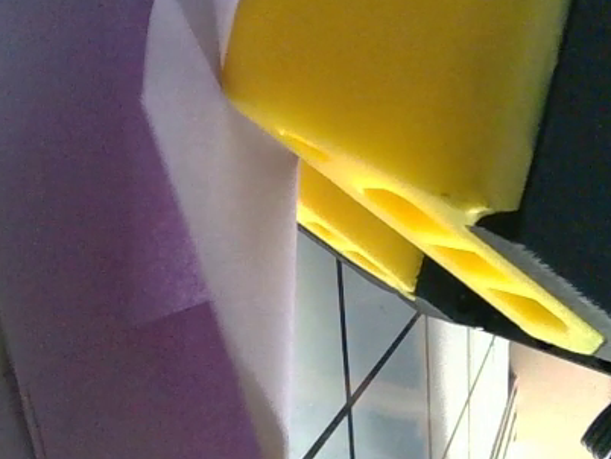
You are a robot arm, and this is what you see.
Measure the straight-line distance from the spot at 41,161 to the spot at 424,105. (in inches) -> About 2.1 inches.
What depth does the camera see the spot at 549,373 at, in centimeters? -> Somewhere near 63.1 centimeters.
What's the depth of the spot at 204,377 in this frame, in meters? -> It's roughly 0.114 meters from the lens.
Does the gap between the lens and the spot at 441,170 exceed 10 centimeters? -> No
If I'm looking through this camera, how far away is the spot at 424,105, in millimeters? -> Depth: 64 millimeters.
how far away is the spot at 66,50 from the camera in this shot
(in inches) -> I'd say 3.5 inches.
